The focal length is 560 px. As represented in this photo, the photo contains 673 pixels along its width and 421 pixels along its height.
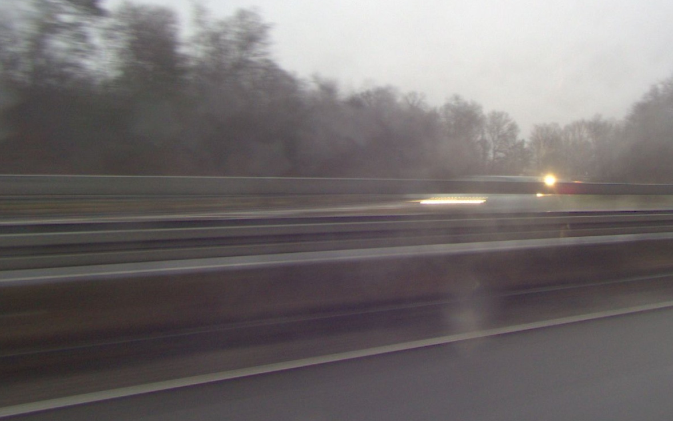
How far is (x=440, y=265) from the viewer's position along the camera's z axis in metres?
7.57

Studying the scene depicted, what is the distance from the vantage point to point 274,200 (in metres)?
6.63

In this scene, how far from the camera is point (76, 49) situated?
50.1m

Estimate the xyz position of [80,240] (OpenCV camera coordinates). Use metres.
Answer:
(-2.38, 0.26, 5.62)

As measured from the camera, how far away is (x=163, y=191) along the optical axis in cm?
604

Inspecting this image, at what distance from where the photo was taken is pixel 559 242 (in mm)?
9978

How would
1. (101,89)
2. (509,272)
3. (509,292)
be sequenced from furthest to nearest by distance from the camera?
1. (101,89)
2. (509,272)
3. (509,292)

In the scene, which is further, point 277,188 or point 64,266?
point 277,188

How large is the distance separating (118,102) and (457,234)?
31706mm

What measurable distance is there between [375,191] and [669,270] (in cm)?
489

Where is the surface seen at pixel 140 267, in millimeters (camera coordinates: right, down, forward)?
(-2098, 582, 6442)

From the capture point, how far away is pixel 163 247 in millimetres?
5920

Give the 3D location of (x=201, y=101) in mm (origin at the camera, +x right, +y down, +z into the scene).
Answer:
(-8395, -6632, 36349)

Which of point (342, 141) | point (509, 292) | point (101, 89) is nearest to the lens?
point (509, 292)

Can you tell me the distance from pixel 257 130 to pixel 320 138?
675 centimetres

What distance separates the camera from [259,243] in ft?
20.7

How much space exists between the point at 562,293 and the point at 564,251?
7.49 ft

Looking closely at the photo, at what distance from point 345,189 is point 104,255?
2688 mm

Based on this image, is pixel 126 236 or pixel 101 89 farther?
pixel 101 89

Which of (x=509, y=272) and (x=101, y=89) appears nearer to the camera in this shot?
(x=509, y=272)

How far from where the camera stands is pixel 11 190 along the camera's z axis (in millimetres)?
5529

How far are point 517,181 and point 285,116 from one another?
39189 mm

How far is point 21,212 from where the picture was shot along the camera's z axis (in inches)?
220
